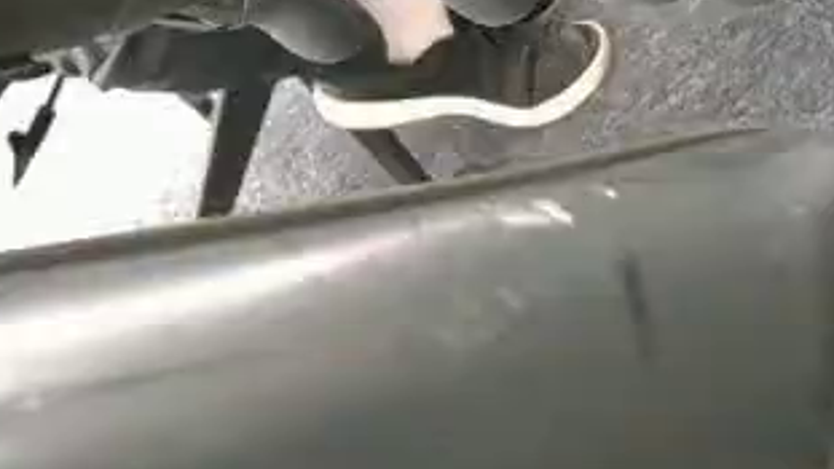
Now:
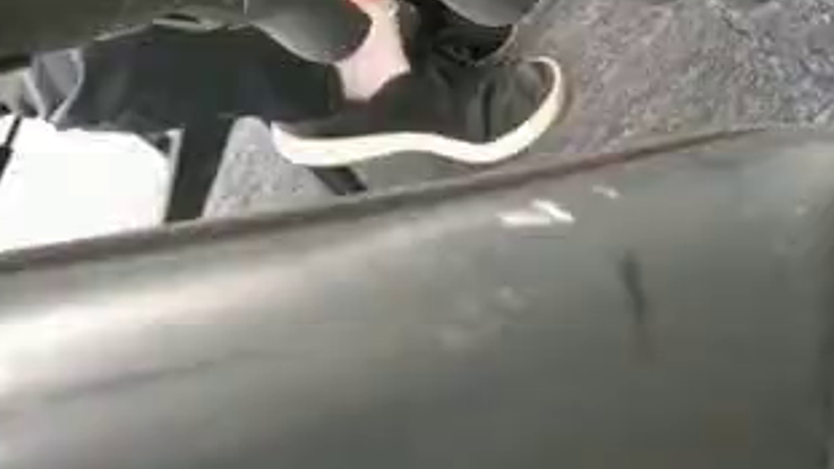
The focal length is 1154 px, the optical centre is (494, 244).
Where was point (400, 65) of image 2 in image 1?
[445, 29]
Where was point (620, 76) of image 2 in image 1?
[667, 39]
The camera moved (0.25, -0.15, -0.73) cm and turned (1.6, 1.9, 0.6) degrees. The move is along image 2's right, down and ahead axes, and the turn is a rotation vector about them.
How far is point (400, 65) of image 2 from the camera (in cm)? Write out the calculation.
In image 1: (445, 29)
Lens distortion: small
Without the rotation = (445, 29) rotated by (-1.6, -1.9, -0.6) degrees = (405, 63)
Disparity in x = 405 − 400 = 5 px, too small to triangulate
Depth ≈ 90.0 cm
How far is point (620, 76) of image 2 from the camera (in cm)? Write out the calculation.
In image 1: (667, 39)
Lens distortion: small
Without the rotation = (667, 39) rotated by (-1.6, -1.9, -0.6) degrees = (625, 71)
Disparity in x = 625 − 620 = 5 px, too small to triangulate
Depth ≈ 88.3 cm
